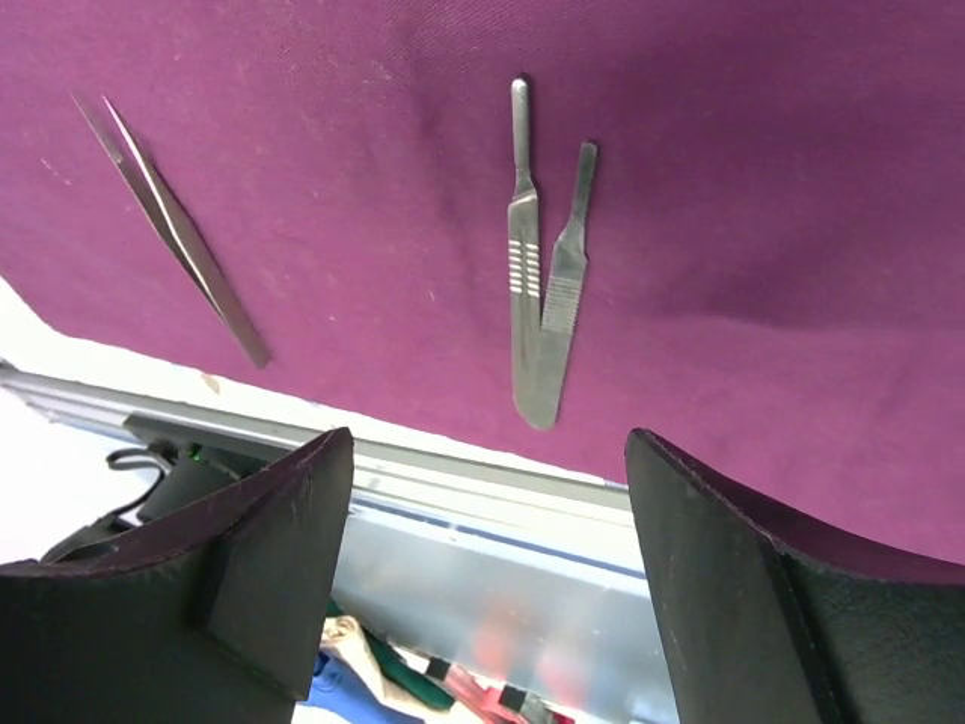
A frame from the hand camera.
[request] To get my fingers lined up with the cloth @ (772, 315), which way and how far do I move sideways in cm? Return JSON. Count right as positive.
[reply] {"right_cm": 7.3}
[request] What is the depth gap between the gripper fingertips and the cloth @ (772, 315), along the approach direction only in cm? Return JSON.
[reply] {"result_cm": 2.6}
